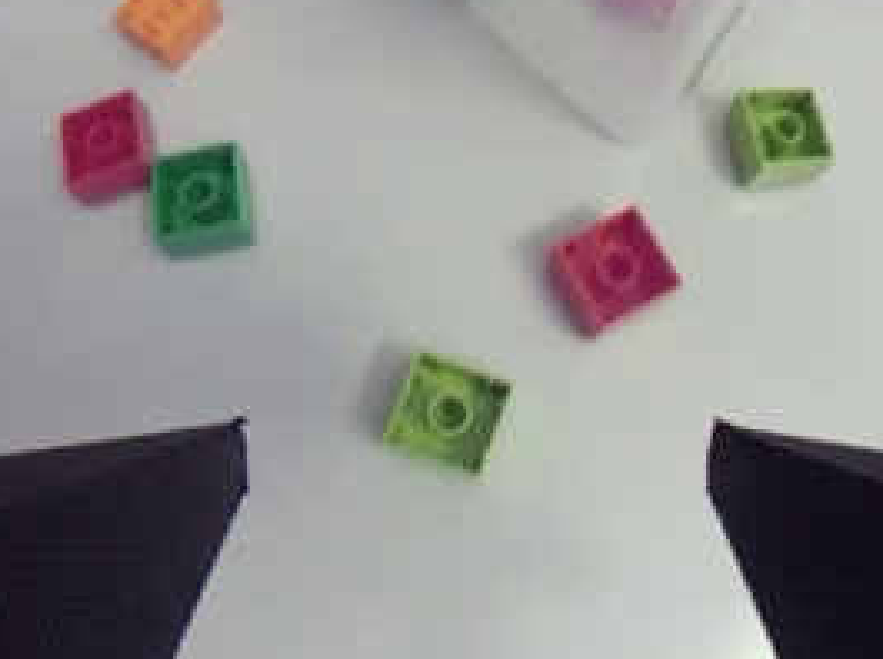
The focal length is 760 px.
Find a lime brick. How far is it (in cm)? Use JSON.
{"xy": [448, 407], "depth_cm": 23.2}
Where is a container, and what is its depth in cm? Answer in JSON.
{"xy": [701, 21], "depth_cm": 18.6}
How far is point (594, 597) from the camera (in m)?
0.225
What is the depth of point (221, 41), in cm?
28.9
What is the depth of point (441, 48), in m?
0.290
